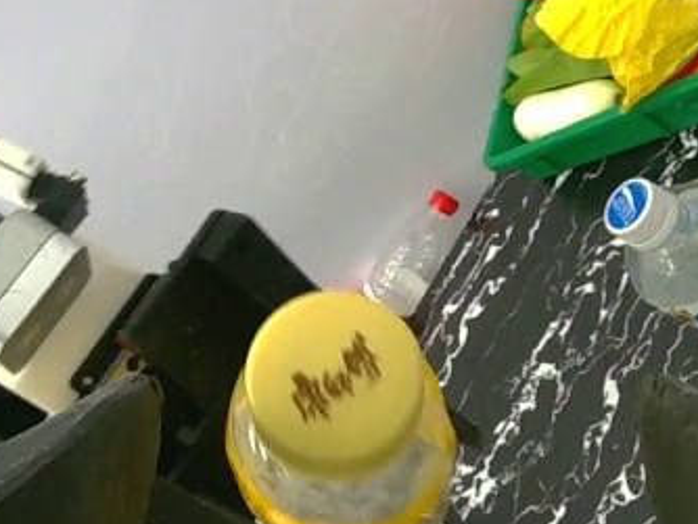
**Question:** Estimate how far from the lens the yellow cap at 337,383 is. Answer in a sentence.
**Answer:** In camera coordinates, the yellow cap at 337,383 has a depth of 0.131 meters.

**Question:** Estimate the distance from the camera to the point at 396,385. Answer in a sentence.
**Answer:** Relative to the camera, the point at 396,385 sits at a depth of 0.131 meters.

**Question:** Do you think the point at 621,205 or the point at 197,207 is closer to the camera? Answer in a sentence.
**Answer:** Looking at the point at 621,205 and the point at 197,207, what sits nearer the lens is the point at 621,205.

